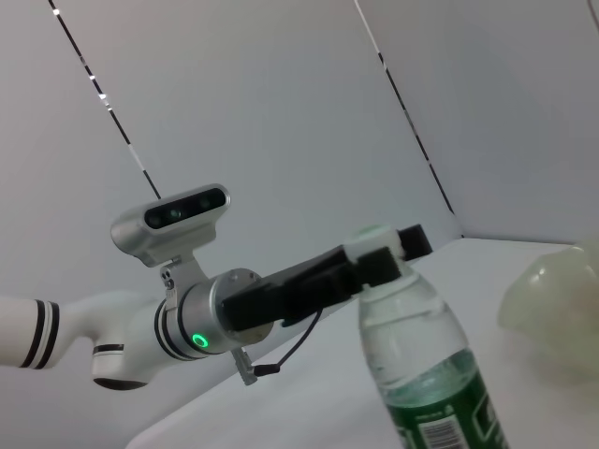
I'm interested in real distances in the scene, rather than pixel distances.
Based on this photo, what's the distance between point <535, 47> and point <132, 258>?
Answer:
Around 22.4 in.
Estimate how far from the lens point <39, 223> is.
Answer:
Maybe 29.7 in.
How far away does point <33, 274> sit from the point where this was shot?
Answer:
I'd say 29.7 in.
How far is point <164, 176> from where the picture was taken?
Answer:
It's 31.5 in away.
Estimate how far from the lens point <535, 47> is.
Answer:
Maybe 23.2 in.
Point <29, 407> — depth?
Answer:
Roughly 29.6 in.
Please determine how far apart point <33, 274> and point <61, 244> are.
Answer:
Just about 2.0 in.
In this picture, how far from the camera is point <61, 244>?
Answer:
30.1 in or so.
